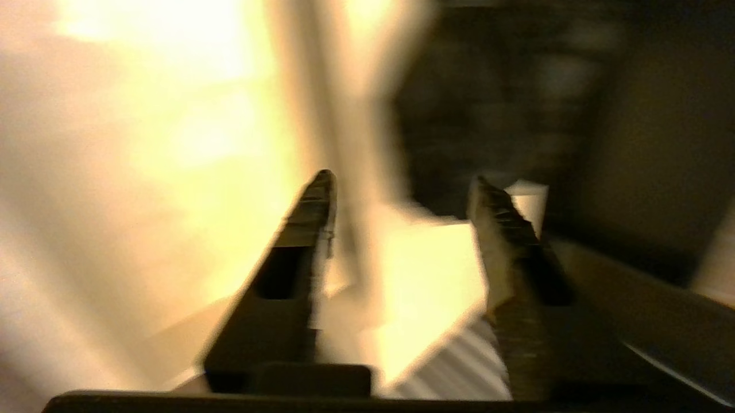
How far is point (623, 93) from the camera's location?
0.468 meters
